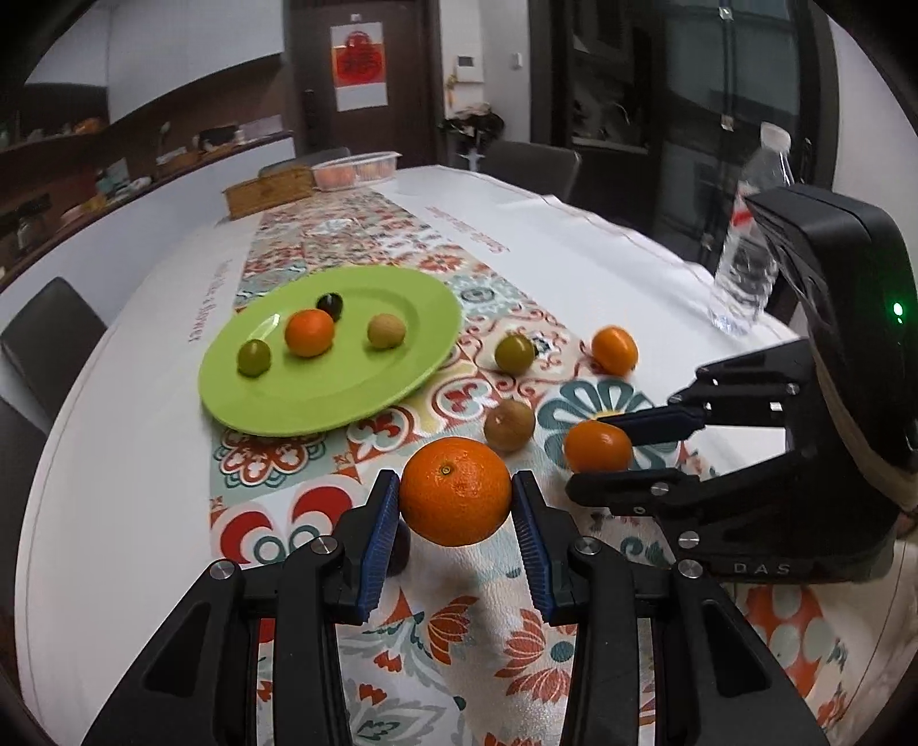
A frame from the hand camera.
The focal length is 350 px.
(1) To grasp the big orange at <454, 496>, what opening width is needed (mm)? Roughly is fine.
Solution: 37 mm.
(2) Figure out whether the green plate or the oval orange fruit at <594, 446> is nearer the camera.
Solution: The oval orange fruit.
